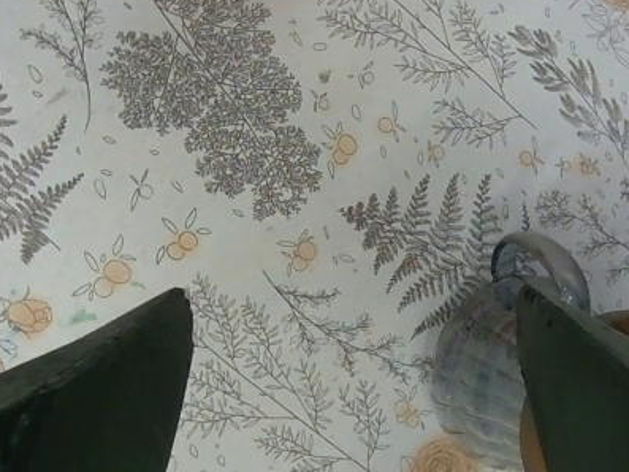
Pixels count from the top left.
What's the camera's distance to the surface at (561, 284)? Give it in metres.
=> Around 0.275 metres.
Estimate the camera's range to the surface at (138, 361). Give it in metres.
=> Around 0.116 metres.
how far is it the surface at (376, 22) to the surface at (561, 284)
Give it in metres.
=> Around 0.166 metres.
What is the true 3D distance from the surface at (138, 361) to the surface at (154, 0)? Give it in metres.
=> Around 0.236 metres.
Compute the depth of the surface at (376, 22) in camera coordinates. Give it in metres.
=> Around 0.328 metres.
